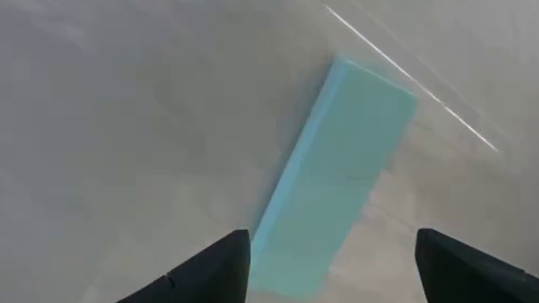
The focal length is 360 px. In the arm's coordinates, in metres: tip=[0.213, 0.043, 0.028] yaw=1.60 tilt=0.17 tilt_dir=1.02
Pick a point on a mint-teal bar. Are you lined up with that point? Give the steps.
Mint-teal bar: pixel (332, 179)
Where the gripper would land: (321, 190)
Error right in the picture ~ 0.005 m
Error up in the picture ~ 0.004 m
Picture right, in the arm's axes = (cos(yaw), sin(yaw)) = (cos(1.60), sin(1.60)) = (-0.029, 1.000)
Picture up, in the arm's axes = (-sin(yaw), cos(yaw)) = (-1.000, -0.029)
Move = error right * picture right + error up * picture up = 0.005 * (-0.029, 1.000) + 0.004 * (-1.000, -0.029) = (-0.004, 0.005) m
Goal = tip + move = (0.213, 0.043) + (-0.004, 0.005) = (0.209, 0.048) m
Distance to move = sqrt((-0.004)**2 + 0.005**2) = 0.006 m
Lined up (within 0.02 m)? 0.006 < 0.02, so yes
